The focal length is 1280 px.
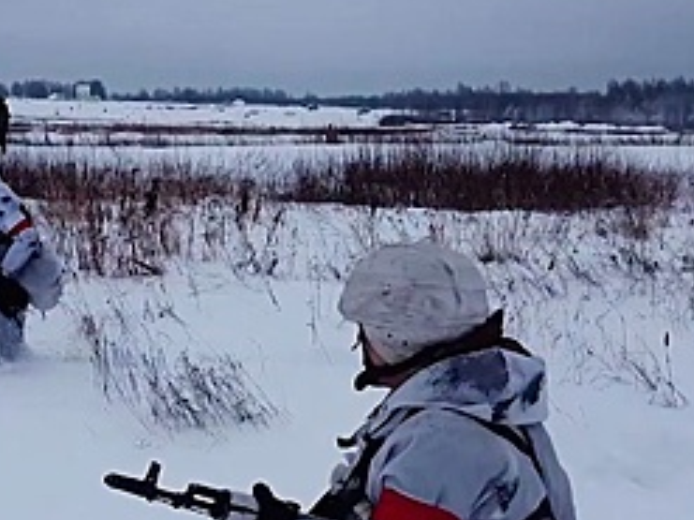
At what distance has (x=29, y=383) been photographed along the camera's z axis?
6748 millimetres

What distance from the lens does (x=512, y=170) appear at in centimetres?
1841

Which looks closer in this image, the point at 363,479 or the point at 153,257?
the point at 363,479

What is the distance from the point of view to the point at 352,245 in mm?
12830

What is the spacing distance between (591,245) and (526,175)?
5.45m

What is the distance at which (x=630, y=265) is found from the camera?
11.2 meters

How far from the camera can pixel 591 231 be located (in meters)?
14.0

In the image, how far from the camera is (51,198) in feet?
52.2

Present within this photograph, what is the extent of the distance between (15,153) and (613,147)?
1417 centimetres

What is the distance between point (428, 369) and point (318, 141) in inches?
1423

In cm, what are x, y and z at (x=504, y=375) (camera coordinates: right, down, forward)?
(23, 17, 195)

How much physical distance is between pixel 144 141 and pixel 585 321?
2957cm

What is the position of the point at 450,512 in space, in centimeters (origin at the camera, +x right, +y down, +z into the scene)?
(15, 36, 185)

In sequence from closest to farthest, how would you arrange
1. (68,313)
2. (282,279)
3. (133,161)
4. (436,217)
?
1. (68,313)
2. (282,279)
3. (436,217)
4. (133,161)

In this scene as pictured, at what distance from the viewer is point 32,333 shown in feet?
27.5

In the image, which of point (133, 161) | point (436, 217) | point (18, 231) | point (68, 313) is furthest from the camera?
point (133, 161)

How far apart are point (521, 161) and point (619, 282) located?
8832mm

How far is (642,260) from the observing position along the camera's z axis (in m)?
11.4

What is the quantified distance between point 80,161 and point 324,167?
4.49m

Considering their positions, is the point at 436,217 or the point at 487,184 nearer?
the point at 436,217

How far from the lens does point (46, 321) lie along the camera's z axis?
28.9ft

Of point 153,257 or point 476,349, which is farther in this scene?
point 153,257

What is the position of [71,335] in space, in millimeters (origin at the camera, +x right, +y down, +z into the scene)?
(-1784, 487, 8160)
